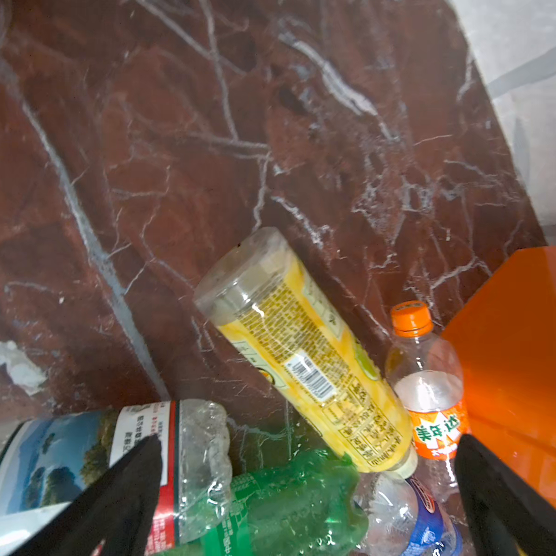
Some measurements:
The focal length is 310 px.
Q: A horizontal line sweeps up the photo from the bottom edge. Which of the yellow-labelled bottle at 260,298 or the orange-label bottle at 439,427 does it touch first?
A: The orange-label bottle
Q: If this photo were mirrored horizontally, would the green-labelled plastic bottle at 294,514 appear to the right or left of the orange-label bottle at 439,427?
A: Right
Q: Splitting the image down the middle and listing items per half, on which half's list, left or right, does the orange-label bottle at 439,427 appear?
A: Right
